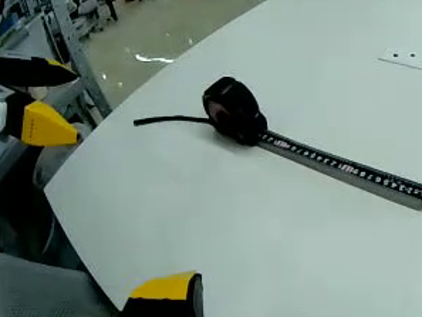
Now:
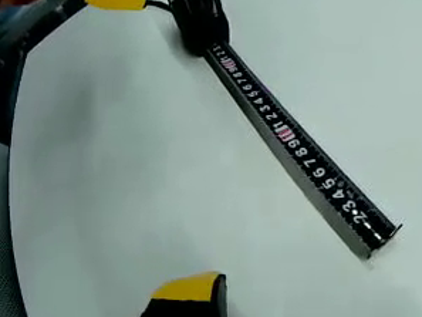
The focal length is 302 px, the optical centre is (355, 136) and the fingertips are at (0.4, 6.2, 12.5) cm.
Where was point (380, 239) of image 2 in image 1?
out of view
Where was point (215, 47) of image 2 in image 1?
[262, 136]
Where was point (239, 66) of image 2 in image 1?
[290, 143]
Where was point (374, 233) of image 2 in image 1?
out of view
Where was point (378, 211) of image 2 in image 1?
[418, 183]
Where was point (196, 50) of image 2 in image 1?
[249, 142]
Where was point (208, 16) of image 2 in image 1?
[248, 117]
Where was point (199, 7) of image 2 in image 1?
[237, 112]
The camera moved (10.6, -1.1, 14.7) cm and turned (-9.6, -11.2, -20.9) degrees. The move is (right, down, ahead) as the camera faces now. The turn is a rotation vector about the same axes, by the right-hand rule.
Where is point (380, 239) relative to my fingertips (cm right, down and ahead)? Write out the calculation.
In image 1: out of view, so can't triangulate
Depth ≈ 16.8 cm
Right of the camera ≈ 1.4 cm
Down from the camera ≈ 6.0 cm
From the fingertips = (right, down, depth) − fingertips = (1.4, 6.0, 16.8) − (0.4, 6.2, 12.5) = (1.0, -0.2, 4.3) cm
Between the fingers? no
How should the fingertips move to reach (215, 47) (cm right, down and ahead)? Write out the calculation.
In image 1: (262, 136)
Lens distortion: too large to triangulate
Depth ≈ 26.0 cm
Right of the camera ≈ -13.5 cm
Down from the camera ≈ -8.6 cm
From the fingertips = (right, down, depth) − fingertips = (-13.5, -8.6, 26.0) − (0.4, 6.2, 12.5) = (-13.9, -14.8, 13.5) cm
Between the fingers? no
